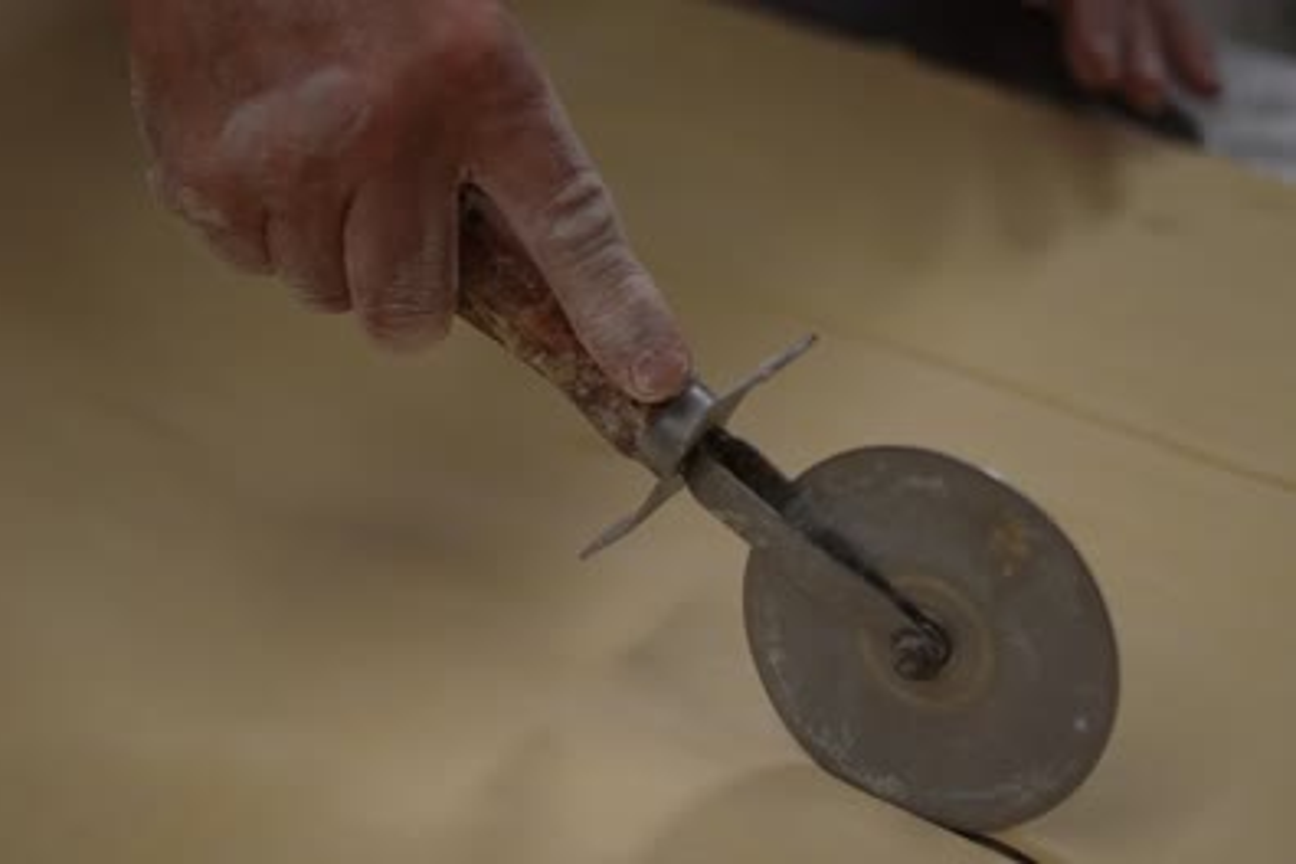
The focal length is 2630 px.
So how far away from us is the pizza cutter in this picture? Use a full sentence.
The distance from the camera to the pizza cutter is 63.2 centimetres.

What's the range from the camera to the spot at pixel (839,482)? Answer in a sentence.
The distance between the camera and the spot at pixel (839,482) comes out to 63.6 centimetres.

how far between the pizza cutter at (859,584) and the spot at pixel (705,724)
Use a full sentence.
The pizza cutter at (859,584) and the spot at pixel (705,724) are 8.9 centimetres apart.

Give me the range from the camera to the spot at pixel (705,724). Use a full sentence.
Measured from the camera, the spot at pixel (705,724) is 70.4 centimetres away.

how far between the spot at pixel (819,256) and the spot at pixel (839,482)
Use a full sentence.
A straight line from the spot at pixel (819,256) to the spot at pixel (839,482) would be 24.1 centimetres long.

Tell me the distance from the camera to the spot at pixel (819,256). Use a full sentence.
The distance between the lens and the spot at pixel (819,256) is 86.5 centimetres.

How much distance separates the camera from the spot at pixel (1130,512)? Use a full sentence.
Seen from the camera, the spot at pixel (1130,512) lies at a depth of 76.2 centimetres.

